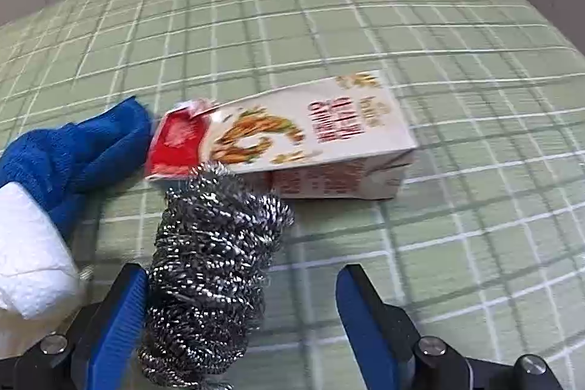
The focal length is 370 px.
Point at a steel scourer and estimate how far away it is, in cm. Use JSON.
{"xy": [213, 279], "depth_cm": 10.7}
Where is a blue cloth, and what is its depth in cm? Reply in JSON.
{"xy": [67, 164], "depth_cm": 15.5}
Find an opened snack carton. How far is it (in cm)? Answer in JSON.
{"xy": [298, 139], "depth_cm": 13.5}
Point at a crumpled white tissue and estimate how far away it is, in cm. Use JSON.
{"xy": [0, 285], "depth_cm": 9.2}
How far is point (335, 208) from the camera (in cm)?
15.2
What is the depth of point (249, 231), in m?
0.114
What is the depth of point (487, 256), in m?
0.125
